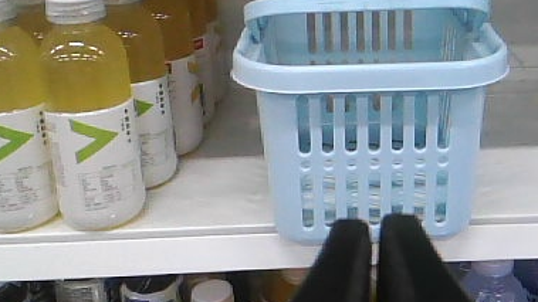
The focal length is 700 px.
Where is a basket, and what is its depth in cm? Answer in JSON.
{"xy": [362, 71], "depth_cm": 46.4}
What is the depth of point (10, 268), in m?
0.547
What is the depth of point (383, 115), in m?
0.487
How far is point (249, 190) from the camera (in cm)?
62.2
